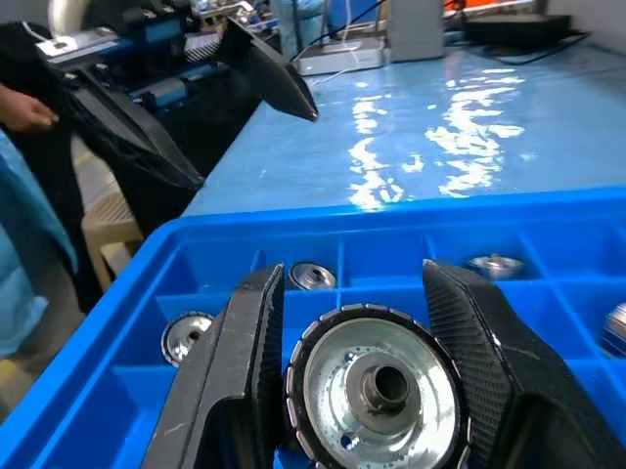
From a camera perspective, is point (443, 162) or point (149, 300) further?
point (443, 162)

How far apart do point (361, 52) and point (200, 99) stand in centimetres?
75.3

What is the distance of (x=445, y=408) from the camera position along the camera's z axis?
0.071m

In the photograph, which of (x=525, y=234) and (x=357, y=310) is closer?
(x=357, y=310)

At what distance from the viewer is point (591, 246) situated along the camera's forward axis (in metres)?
0.223

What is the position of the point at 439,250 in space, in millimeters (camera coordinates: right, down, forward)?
(83, 10, 238)

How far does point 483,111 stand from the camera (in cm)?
52.8

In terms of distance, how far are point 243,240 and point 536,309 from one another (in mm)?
173

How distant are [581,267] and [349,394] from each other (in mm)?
222

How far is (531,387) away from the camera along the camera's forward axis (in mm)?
58

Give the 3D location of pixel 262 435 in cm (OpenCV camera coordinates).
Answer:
(-0.7, 3.2, 6.0)

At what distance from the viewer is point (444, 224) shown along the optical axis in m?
0.232

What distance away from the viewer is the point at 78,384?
17.0 centimetres

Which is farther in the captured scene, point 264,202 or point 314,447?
point 264,202

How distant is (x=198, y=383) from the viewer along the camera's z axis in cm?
6.0

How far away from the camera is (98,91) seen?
0.160 meters

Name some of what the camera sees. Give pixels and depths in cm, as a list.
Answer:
- metal roller (378,391): 6.8 cm

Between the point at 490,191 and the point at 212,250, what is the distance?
10.00 inches
